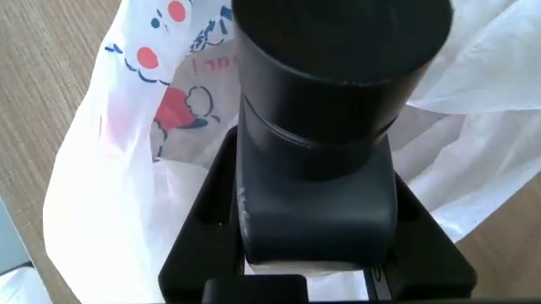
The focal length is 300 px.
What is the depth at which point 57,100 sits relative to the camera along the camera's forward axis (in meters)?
0.221

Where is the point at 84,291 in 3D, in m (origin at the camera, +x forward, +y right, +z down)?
(0.161, -0.102, 0.076)

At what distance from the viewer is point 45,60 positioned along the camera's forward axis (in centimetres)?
22.5

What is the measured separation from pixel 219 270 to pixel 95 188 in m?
0.120

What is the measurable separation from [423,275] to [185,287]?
2.22 inches

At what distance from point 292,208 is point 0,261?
0.247 m

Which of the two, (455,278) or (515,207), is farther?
(515,207)

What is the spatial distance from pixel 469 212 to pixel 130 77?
253 mm

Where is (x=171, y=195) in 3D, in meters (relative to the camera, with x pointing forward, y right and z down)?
(0.209, -0.070, 0.030)

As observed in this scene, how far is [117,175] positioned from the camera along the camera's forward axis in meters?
0.160

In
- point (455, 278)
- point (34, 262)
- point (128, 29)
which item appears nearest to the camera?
point (455, 278)

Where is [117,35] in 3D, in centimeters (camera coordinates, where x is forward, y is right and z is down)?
(14.2, -7.4, -5.7)

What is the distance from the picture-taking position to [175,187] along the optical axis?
21.1 centimetres

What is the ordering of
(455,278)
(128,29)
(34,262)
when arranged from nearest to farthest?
1. (455,278)
2. (128,29)
3. (34,262)

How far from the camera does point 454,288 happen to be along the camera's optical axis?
7.0cm

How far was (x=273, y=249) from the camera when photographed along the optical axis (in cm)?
7.1

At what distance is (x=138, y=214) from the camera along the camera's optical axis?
0.535 feet

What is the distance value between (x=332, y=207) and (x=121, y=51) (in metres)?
0.129

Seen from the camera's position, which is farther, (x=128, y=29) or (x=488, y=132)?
(x=488, y=132)

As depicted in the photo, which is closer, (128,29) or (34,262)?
(128,29)

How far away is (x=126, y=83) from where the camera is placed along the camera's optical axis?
0.148 m

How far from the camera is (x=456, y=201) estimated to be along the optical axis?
0.231 metres

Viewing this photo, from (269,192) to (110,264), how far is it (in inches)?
5.27
